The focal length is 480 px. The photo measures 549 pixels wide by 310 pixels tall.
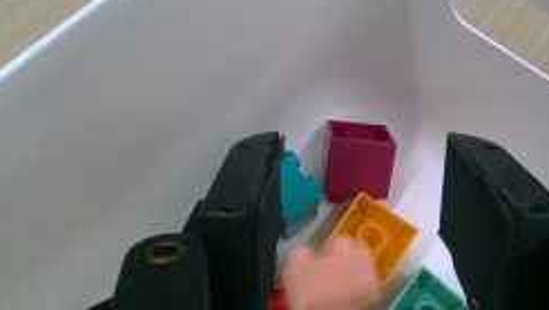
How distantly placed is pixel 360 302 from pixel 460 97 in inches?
4.28

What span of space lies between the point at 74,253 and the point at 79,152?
45 mm

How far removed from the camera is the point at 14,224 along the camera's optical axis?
134 millimetres

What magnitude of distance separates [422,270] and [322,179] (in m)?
0.07

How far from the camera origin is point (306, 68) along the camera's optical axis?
22.1cm

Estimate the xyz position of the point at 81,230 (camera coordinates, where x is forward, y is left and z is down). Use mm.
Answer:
(162, 62, 24)

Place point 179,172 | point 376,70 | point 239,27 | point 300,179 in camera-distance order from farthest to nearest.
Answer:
point 376,70 → point 300,179 → point 179,172 → point 239,27

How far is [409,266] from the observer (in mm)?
230

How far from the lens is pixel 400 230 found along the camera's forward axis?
0.21 meters

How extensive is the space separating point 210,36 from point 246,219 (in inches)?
3.68

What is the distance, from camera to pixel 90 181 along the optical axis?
0.496 ft

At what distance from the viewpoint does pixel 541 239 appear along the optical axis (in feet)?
0.23

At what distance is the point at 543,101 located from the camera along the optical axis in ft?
0.60

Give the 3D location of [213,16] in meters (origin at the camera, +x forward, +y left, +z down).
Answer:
(0.148, 0.018, -0.042)

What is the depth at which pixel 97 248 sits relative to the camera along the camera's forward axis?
0.18 metres

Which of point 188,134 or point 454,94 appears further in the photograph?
point 454,94
